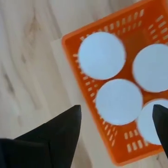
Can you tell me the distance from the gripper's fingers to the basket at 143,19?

From the fingertips, the distance to the basket at 143,19 comes to 0.121 metres.

